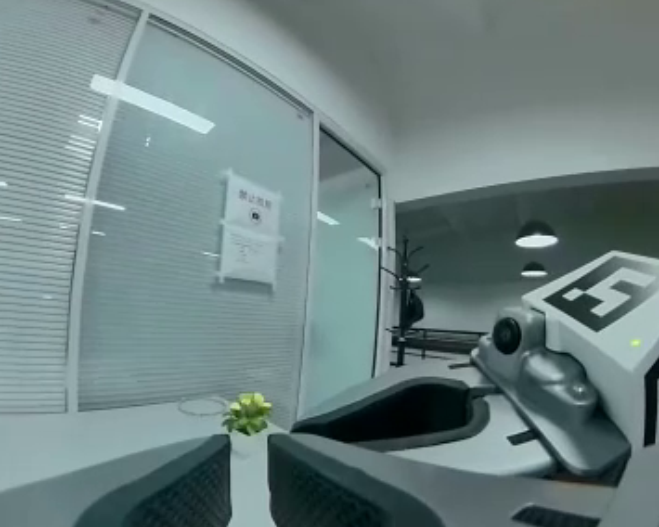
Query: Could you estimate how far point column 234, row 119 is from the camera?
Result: It's about 117.8 cm away.
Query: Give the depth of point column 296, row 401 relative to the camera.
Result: Somewhere near 134.7 cm.
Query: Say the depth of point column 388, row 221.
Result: 234.6 cm, roughly.
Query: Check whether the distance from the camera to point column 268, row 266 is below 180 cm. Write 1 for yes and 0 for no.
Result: 1
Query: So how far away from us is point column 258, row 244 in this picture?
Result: 121.3 cm or so.
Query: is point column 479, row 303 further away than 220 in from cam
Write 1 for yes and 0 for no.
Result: 0
